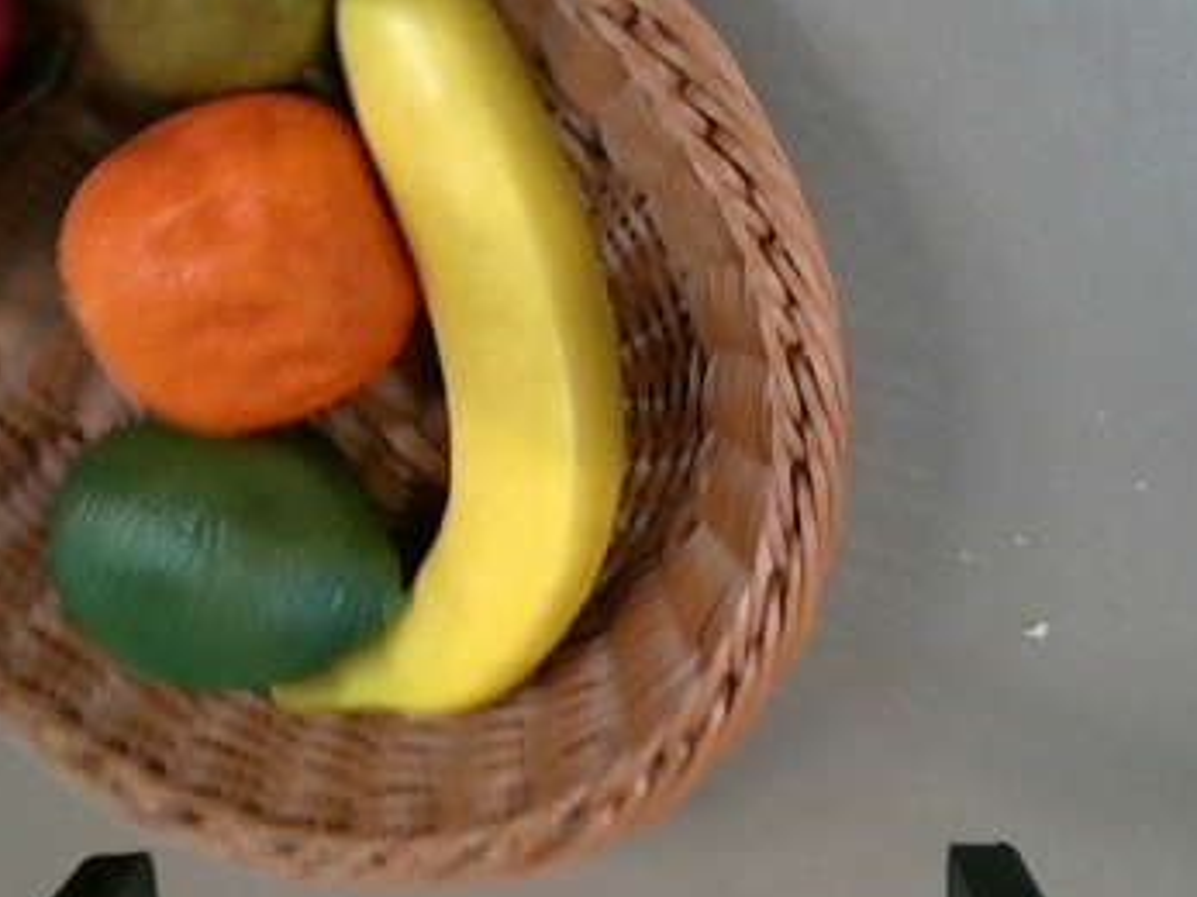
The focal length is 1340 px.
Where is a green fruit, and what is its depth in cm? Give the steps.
Pixel: (225, 564)
Edges: (49, 549), (397, 565)
Apparent span = sqrt((397 - 49)^2 + (565 - 549)^2) = 348 px
Real span ≈ 7.7 cm
Depth = focal length * real span / apparent span = 1340 * 7.7 / 348 = 29.6 cm
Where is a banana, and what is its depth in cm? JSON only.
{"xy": [477, 177], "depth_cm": 27.8}
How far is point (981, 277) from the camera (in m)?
0.32
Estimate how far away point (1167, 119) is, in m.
0.30
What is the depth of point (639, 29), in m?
0.25
